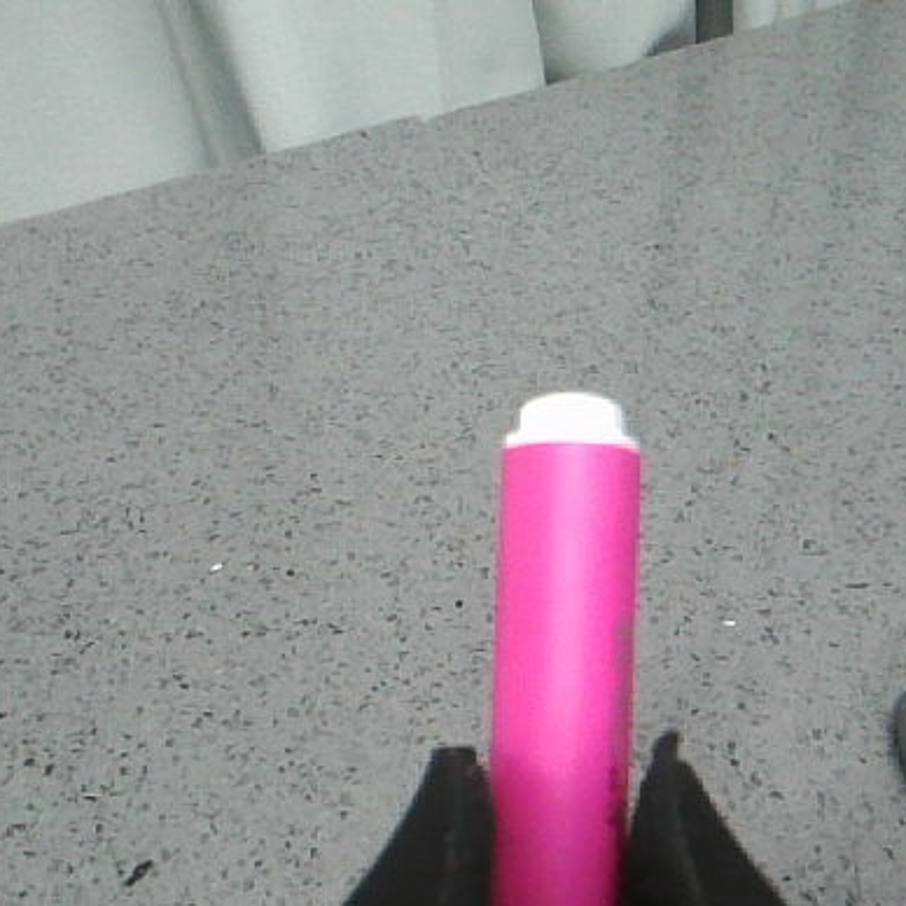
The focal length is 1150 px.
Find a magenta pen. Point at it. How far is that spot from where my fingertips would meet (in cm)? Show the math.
Where the fingertips would meet: at (563, 841), depth: about 11.6 cm
Magenta pen: at (568, 524), depth: about 10.6 cm
Forward = object depth - fingertip depth = 10.6 - 11.6 = -1.0 cm
Right of the fingertips: about 0.1 cm
Down from the fingertips: about -3.2 cm
Straight-line distance = sqrt(forward^2 + right^2 + down^2) = sqrt((-1.0)^2 + 0.1^2 + (-3.2)^2) = 3.4 cm
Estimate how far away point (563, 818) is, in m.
0.103
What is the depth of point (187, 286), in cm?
38.9
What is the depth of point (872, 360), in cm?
36.8
